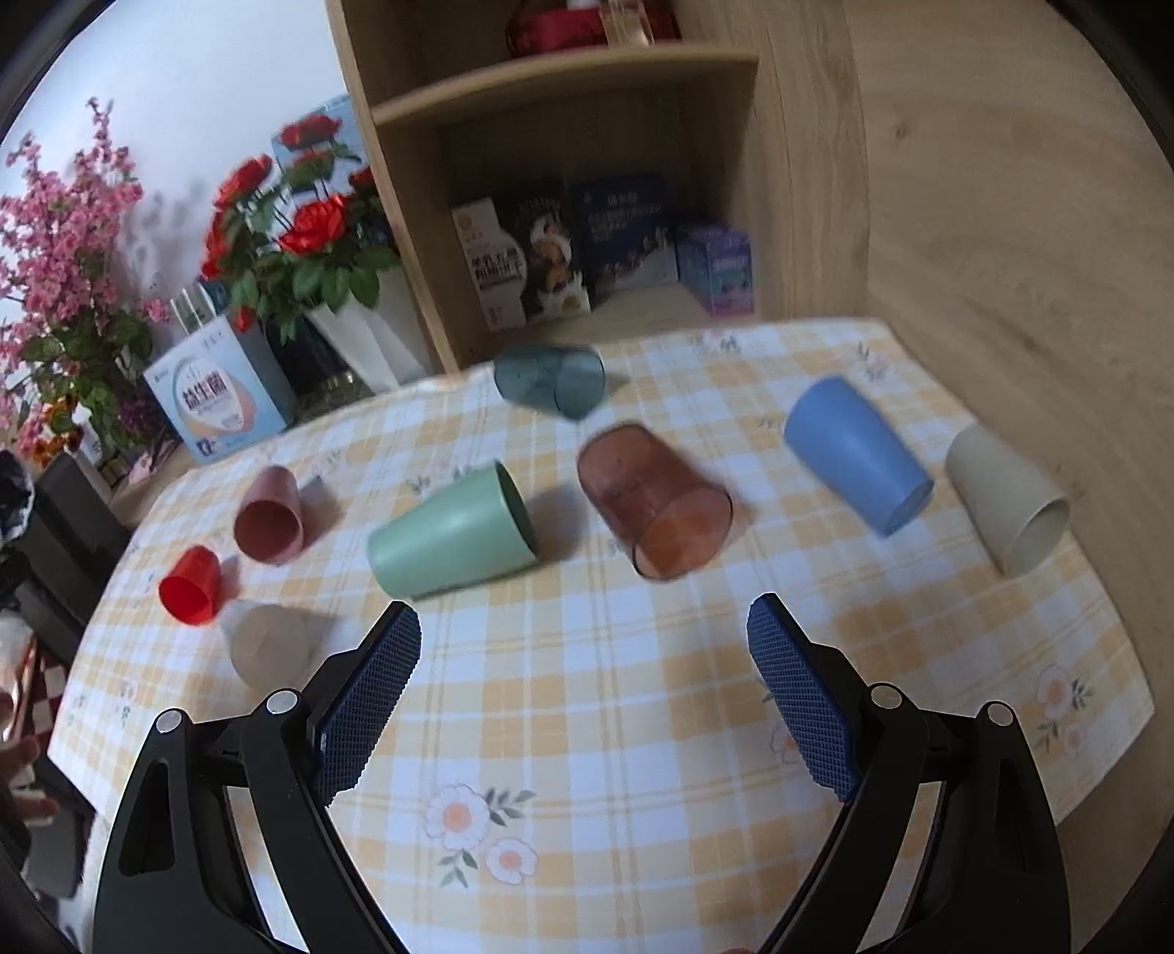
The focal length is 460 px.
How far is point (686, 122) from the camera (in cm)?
57.1
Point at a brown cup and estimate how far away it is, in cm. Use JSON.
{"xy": [670, 518], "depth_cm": 26.1}
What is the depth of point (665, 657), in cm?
24.4
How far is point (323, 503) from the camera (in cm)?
42.8
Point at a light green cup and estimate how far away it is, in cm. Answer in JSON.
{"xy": [470, 534], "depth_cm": 27.3}
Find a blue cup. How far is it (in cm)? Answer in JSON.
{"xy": [837, 432], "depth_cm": 27.0}
